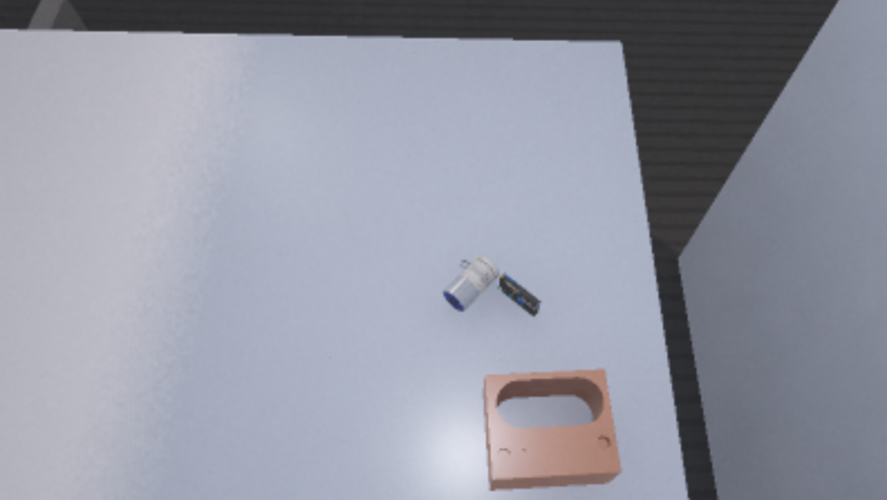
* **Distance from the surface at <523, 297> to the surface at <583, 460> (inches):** 7.6
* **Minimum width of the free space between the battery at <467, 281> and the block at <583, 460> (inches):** 3.6
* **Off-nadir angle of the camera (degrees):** 30
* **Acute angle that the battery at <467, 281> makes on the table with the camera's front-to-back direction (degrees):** 45
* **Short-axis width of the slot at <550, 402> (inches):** 1.9
